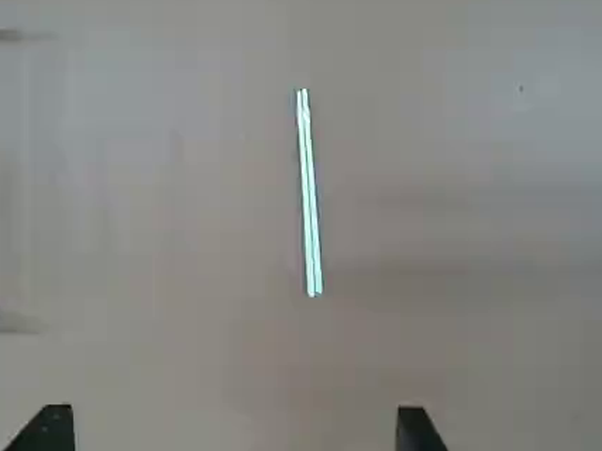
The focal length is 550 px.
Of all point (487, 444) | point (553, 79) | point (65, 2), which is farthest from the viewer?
point (487, 444)

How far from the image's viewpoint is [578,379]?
662 millimetres

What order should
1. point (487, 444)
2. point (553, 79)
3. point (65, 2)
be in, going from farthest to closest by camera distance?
point (487, 444) → point (553, 79) → point (65, 2)

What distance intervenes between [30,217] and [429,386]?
0.502 meters

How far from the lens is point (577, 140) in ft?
2.046

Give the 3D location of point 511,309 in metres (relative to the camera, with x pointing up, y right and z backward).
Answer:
(-0.097, 0.242, -0.646)

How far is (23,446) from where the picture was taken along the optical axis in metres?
0.112

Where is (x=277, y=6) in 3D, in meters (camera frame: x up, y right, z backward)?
(0.234, -0.026, -0.586)

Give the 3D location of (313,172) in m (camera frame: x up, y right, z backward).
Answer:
(0.059, 0.013, -0.611)

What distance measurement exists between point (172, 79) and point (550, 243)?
0.461m

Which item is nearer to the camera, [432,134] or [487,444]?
[432,134]

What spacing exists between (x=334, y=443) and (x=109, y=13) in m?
0.554

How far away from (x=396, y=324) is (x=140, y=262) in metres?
0.304

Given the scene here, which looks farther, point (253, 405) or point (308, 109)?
point (253, 405)

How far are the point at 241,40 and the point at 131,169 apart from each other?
18.5 cm

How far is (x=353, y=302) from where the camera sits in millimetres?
634

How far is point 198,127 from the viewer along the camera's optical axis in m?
0.598

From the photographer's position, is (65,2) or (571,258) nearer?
(65,2)

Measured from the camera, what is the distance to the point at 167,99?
592mm

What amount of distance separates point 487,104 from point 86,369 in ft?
1.794

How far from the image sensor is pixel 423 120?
611 millimetres

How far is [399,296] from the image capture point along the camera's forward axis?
636 mm

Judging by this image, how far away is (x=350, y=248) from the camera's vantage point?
2.051 feet
